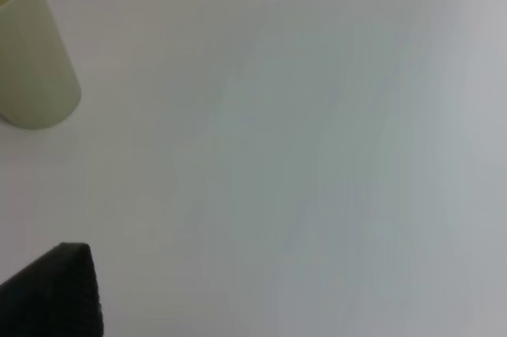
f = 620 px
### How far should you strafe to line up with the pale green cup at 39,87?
Left 18.2 centimeters

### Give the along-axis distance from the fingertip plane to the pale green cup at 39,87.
29.5 centimeters

